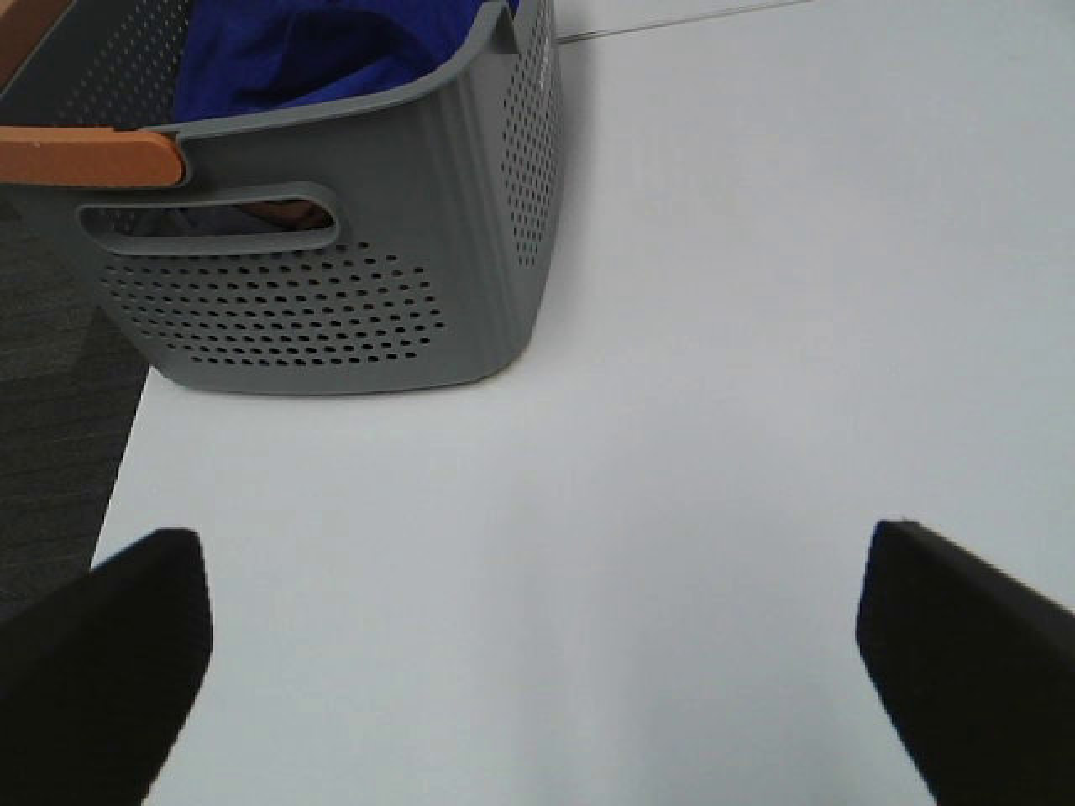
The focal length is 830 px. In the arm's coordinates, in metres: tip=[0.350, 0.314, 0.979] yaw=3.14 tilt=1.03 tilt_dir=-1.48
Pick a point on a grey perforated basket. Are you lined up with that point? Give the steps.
Grey perforated basket: at (338, 303)
Spot straight below the gripper: below the image
Offset right in the image ≈ -0.119 m
Offset up in the image ≈ 0.225 m
Image right, in the arm's axes = (cos(yaw), sin(yaw)) = (cos(3.14), sin(3.14)) = (-1.000, 0.002)
Image up, in the arm's axes = (-sin(yaw), cos(yaw)) = (-0.002, -1.000)
Move = offset right × image right + offset up × image up = -0.119 × (-1.000, 0.002) + 0.225 × (-0.002, -1.000) = (0.119, -0.225) m
Target = tip + move = (0.350, 0.314) + (0.119, -0.225) = (0.469, 0.089) m
Length of the move = √(0.119² + (-0.225)²) = 0.255 m
Lined up (within 0.02 m)? 0.255 ≥ 0.02, so no
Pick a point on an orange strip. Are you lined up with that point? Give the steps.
Orange strip: at (84, 160)
Spot straight below the gripper: below the image
Offset right in the image ≈ -0.191 m
Offset up in the image ≈ 0.221 m
Image right, in the arm's axes = (cos(yaw), sin(yaw)) = (cos(3.14), sin(3.14)) = (-1.000, 0.002)
Image up, in the arm's axes = (-sin(yaw), cos(yaw)) = (-0.002, -1.000)
Move = offset right × image right + offset up × image up = -0.191 × (-1.000, 0.002) + 0.221 × (-0.002, -1.000) = (0.191, -0.221) m
Target = tip + move = (0.350, 0.314) + (0.191, -0.221) = (0.541, 0.093) m
Length of the move = √(0.191² + (-0.221)²) = 0.292 m
Lined up (within 0.02 m)? 0.292 ≥ 0.02, so no
